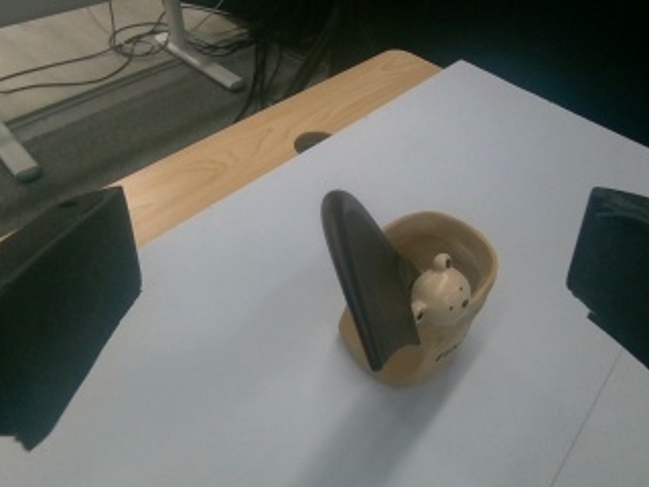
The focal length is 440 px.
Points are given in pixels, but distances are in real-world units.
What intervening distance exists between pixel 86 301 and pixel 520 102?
0.54 metres

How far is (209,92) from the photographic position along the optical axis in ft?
5.37

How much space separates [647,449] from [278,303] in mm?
244

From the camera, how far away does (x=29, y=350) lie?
6.0 centimetres

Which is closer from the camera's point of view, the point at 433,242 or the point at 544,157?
the point at 433,242

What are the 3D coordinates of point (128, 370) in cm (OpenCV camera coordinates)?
(-11.9, 7.7, 26.7)

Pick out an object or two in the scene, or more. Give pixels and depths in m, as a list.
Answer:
- small tan ceramic cup (422, 360): 0.244 m
- dark oval paddle (366, 279): 0.117 m

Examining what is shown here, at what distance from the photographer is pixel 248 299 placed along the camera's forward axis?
308 millimetres

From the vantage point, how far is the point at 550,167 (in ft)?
1.42

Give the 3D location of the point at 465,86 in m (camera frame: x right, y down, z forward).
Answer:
(0.168, -0.187, 0.522)

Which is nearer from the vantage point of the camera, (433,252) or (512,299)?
(433,252)

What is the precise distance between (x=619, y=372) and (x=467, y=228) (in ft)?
0.50

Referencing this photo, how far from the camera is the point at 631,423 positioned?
27.1 centimetres

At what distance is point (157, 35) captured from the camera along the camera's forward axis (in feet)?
6.21

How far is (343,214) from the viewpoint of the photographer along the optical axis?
0.380ft

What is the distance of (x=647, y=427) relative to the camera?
0.887ft

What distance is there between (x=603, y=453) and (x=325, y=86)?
0.45 metres

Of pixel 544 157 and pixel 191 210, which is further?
pixel 544 157
